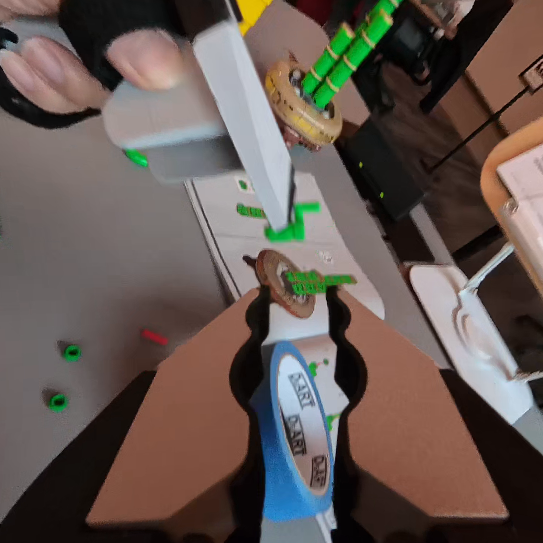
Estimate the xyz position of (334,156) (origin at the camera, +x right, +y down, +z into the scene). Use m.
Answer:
(0.089, -0.145, 0.547)

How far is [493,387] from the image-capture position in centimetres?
45.7

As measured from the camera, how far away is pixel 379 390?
8.4 centimetres

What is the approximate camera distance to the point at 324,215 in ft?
1.468

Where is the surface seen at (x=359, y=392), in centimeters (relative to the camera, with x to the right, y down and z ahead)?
(2.1, 2.9, 8.7)

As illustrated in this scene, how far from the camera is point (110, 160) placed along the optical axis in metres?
0.313

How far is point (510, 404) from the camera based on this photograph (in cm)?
45.9

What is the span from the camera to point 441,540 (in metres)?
0.054

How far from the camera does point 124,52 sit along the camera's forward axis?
0.147 meters

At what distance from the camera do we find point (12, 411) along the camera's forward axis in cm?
18.8

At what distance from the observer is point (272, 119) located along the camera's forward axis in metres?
0.147
